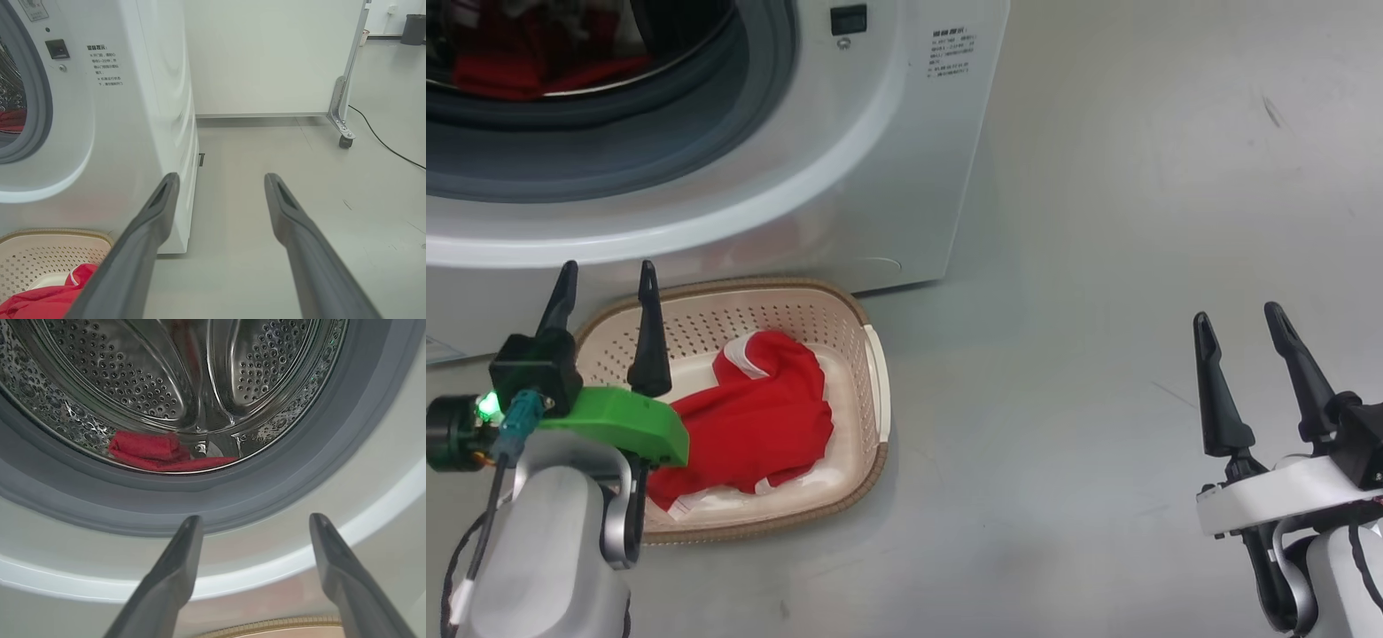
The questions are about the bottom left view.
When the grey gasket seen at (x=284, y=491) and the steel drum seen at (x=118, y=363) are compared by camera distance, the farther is the steel drum.
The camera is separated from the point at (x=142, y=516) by 9.2 inches.
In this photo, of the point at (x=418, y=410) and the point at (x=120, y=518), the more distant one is the point at (x=120, y=518).
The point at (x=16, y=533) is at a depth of 9.1 inches.
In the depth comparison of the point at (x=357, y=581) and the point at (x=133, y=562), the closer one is the point at (x=357, y=581).
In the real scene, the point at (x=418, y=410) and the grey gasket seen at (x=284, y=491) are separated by 4.6 inches, point to point.
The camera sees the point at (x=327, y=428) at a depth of 7.8 inches.
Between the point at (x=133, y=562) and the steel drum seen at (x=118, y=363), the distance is 13.7 inches.
